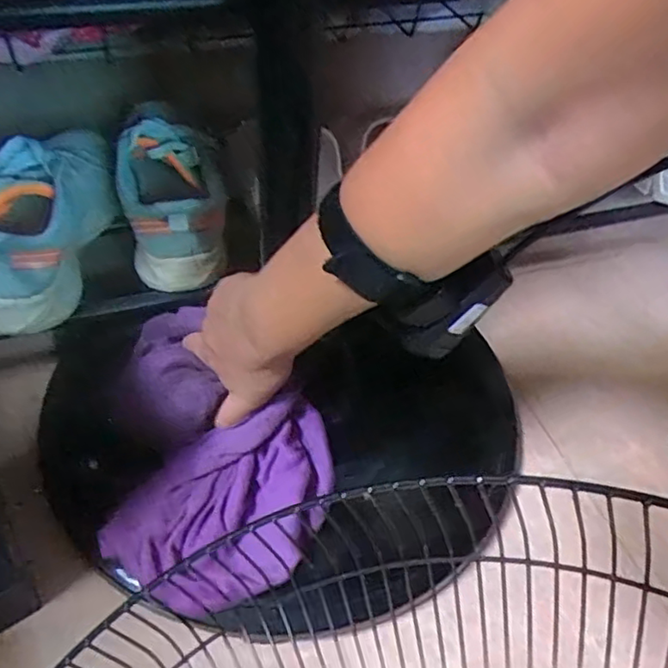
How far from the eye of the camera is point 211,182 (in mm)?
568

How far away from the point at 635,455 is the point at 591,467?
4.7 cm

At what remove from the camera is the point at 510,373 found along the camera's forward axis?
2.003 feet

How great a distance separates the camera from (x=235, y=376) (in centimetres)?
42.3

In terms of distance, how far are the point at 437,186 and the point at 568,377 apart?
431 mm

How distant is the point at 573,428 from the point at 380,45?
0.371 metres

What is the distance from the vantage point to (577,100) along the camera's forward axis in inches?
8.57

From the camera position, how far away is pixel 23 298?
1.565 ft

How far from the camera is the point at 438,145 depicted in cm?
25.6

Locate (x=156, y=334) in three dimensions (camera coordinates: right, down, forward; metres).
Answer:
(-0.147, 0.000, 0.513)

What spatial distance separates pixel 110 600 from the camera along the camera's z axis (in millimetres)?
438

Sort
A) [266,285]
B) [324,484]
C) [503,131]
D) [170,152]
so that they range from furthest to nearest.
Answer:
[170,152] > [324,484] > [266,285] > [503,131]

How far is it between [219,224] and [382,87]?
17.6 cm

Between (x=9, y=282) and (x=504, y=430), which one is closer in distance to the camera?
(x=9, y=282)

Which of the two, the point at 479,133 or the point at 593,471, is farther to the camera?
the point at 593,471

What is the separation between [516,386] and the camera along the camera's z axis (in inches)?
23.68

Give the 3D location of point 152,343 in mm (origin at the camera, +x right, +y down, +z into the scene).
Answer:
(-145, 7, 498)

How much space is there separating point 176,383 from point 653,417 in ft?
1.469

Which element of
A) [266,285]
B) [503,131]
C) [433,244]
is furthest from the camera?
[266,285]

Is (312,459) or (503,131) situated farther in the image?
(312,459)

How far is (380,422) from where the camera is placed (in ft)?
1.745

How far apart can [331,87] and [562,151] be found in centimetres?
29.4

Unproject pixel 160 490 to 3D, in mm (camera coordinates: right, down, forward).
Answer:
(-120, 108, 430)
